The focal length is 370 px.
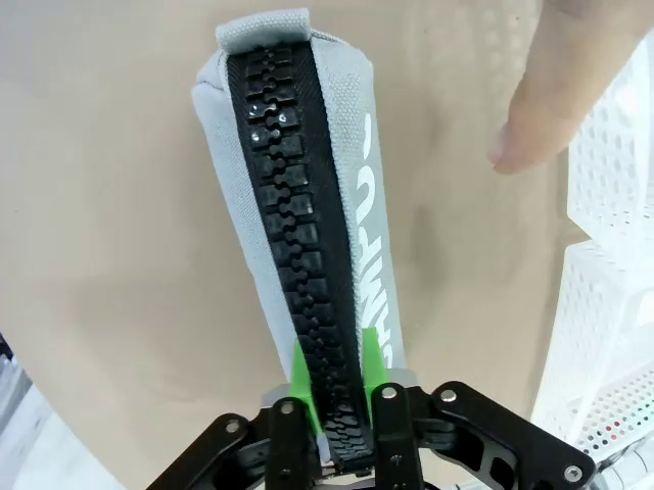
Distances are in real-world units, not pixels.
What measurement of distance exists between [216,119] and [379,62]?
101mm

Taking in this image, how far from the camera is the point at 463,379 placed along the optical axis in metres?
0.261

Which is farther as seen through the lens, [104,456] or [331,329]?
[104,456]

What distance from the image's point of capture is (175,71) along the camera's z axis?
157mm

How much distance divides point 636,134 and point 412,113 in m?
0.112

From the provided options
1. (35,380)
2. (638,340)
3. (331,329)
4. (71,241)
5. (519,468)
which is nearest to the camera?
(519,468)

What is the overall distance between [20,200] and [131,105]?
0.339 feet

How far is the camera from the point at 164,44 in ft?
0.493

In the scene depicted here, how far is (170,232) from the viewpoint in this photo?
0.635ft

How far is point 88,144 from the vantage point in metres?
0.167

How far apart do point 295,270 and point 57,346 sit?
0.245 metres

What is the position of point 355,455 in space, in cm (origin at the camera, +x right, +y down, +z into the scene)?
(1.0, 7.7, 12.5)

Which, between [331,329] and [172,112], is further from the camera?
[172,112]

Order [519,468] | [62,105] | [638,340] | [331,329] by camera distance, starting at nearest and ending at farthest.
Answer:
1. [519,468]
2. [331,329]
3. [62,105]
4. [638,340]

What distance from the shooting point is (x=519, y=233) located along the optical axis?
21.0 centimetres

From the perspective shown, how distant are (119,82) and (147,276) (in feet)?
0.371

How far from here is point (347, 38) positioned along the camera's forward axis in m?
0.157

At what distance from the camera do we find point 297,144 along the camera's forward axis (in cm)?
8.9

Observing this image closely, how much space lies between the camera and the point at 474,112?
177mm

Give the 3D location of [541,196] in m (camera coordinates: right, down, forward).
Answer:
(0.130, -0.033, 0.200)

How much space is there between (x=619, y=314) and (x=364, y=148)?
166 millimetres

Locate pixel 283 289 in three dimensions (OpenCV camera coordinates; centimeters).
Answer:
(-1.3, 1.1, 10.2)

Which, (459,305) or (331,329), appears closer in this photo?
(331,329)
